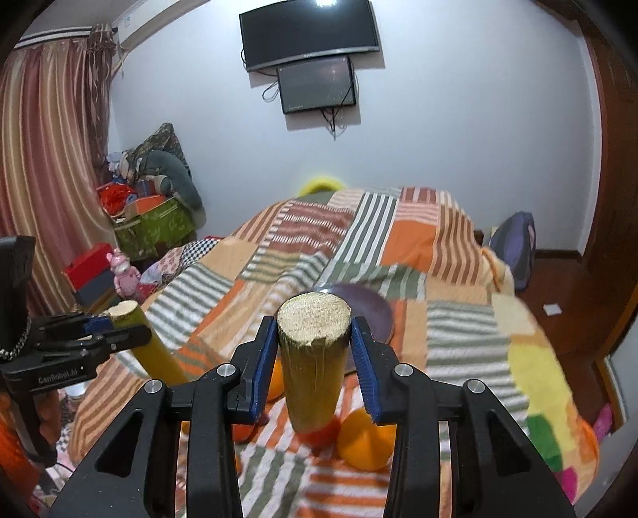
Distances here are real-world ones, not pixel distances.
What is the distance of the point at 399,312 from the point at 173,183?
5.259ft

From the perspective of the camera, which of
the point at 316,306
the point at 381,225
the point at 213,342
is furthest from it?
the point at 381,225

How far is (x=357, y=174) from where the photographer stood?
132.0cm

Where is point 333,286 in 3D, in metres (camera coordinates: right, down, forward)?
(0.040, 0.040, 0.442)

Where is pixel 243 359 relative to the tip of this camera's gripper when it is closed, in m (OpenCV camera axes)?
(-0.027, 0.000, -0.042)

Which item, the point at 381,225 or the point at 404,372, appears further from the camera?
the point at 381,225

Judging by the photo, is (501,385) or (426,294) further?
(426,294)

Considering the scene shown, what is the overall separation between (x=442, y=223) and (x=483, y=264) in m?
0.16

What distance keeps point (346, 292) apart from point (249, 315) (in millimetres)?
184

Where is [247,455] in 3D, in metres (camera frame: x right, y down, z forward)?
(-0.068, 0.202, 0.196)

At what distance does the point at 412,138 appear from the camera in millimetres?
1136

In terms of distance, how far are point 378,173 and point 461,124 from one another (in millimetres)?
596

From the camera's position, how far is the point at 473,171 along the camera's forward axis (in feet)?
3.72

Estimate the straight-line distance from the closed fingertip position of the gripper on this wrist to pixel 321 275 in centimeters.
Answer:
37.9

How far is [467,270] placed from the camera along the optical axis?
45.8cm

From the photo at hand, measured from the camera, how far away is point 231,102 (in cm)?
120.2

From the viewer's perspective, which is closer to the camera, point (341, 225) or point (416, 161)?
point (341, 225)

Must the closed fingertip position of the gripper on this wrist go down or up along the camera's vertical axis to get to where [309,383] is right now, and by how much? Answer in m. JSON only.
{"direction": "down", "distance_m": 0.027}

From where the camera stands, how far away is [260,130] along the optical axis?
1277 millimetres

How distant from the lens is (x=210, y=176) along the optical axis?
1.49 meters

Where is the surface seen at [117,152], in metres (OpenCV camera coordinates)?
(-1.578, -0.913, 1.389)

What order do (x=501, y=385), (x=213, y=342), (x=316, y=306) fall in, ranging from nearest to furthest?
(x=316, y=306) < (x=501, y=385) < (x=213, y=342)

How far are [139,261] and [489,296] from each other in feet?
6.06

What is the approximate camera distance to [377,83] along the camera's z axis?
1.02 metres

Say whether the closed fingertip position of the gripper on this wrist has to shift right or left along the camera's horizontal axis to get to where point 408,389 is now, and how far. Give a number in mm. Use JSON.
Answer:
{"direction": "right", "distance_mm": 30}

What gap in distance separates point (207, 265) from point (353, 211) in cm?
39.8

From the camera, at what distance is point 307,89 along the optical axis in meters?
1.04
